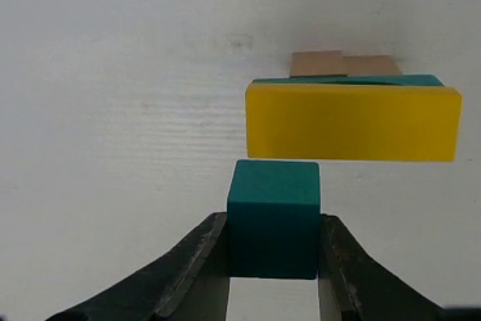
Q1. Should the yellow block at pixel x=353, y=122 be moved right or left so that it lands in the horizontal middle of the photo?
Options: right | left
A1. left

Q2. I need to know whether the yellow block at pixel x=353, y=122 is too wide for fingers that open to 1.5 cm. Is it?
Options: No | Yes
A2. Yes

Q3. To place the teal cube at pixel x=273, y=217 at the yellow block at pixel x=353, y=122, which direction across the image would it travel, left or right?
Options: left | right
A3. right

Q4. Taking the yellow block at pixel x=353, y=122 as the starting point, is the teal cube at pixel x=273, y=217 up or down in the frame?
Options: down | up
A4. down

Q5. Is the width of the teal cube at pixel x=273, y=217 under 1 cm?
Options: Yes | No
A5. No

